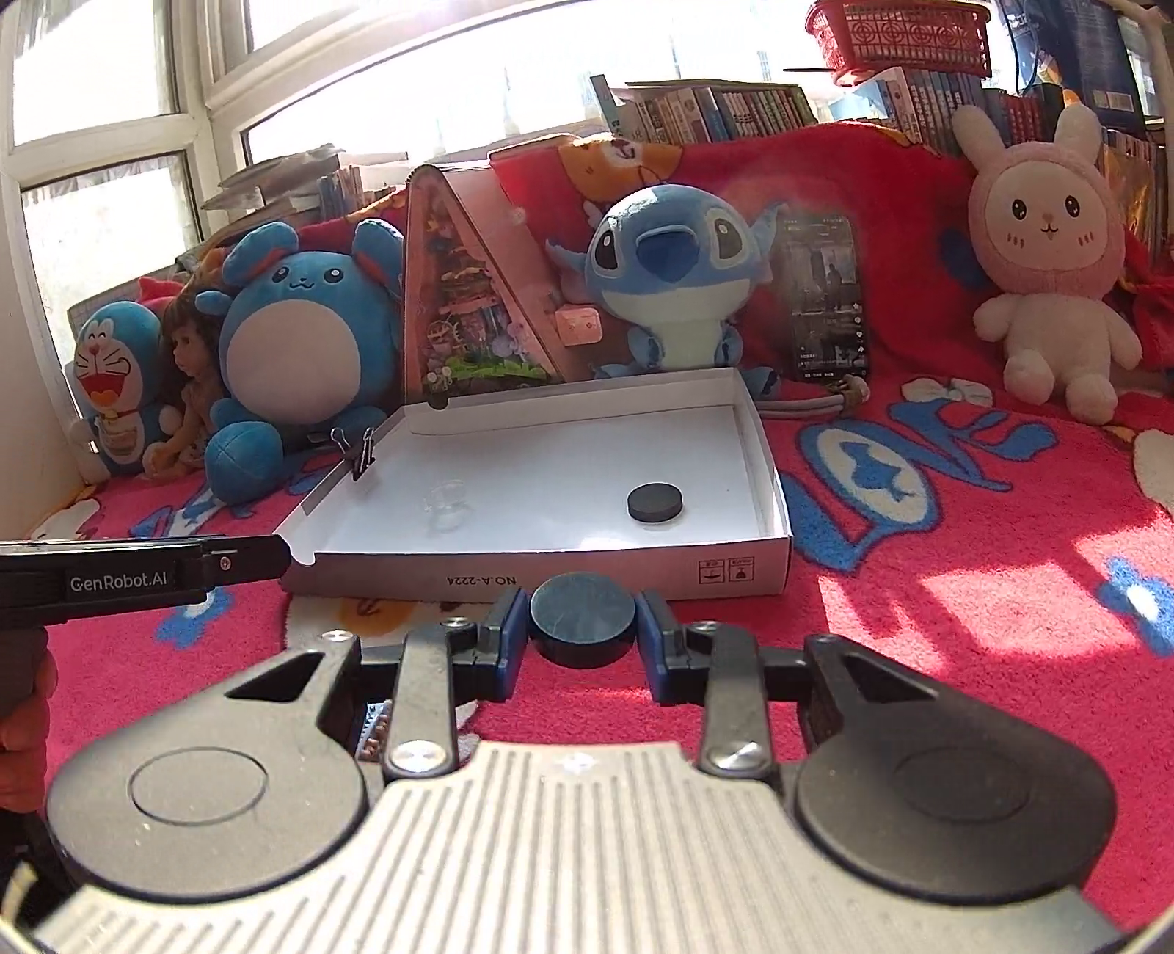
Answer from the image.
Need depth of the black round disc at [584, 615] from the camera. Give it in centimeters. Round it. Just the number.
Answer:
12
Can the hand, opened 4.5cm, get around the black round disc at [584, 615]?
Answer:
Yep
